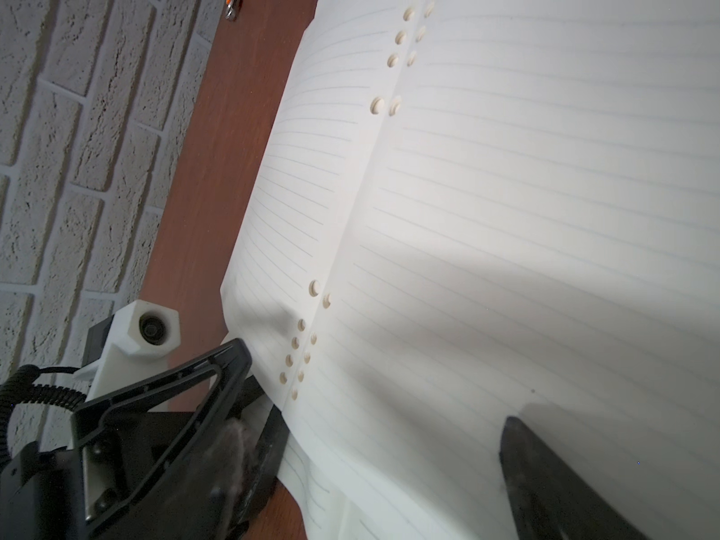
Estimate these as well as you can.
Who's farther from the camera here, point (x=456, y=81) or point (x=701, y=456)?
Point (x=456, y=81)
How far does point (x=490, y=420) lie from the point of view of this shot?
~96mm
Please compare point (x=364, y=522) and point (x=596, y=146) and say which is nearer to the camera.
Point (x=596, y=146)
What is the distance between the camera and point (x=532, y=262)?
~91mm
How far is point (x=710, y=333) from me, looking through this camera?
~67mm
Give an estimate of the distance between point (x=532, y=262) and point (x=596, y=146).
~35mm
